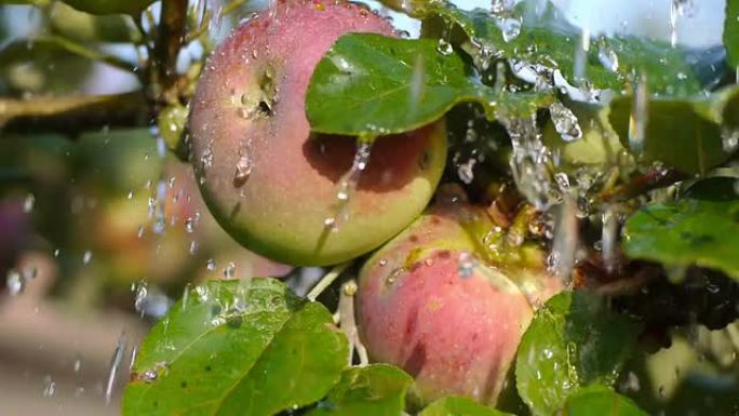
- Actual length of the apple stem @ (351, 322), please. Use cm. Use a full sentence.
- The span of the apple stem @ (351, 322) along its longest direction is 2.6 centimeters.
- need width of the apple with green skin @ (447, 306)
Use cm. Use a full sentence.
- To grasp the apple with green skin @ (447, 306), the gripper must open about 5.8 centimeters.
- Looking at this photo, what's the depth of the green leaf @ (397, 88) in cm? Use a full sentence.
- The depth of the green leaf @ (397, 88) is 53.9 centimeters.
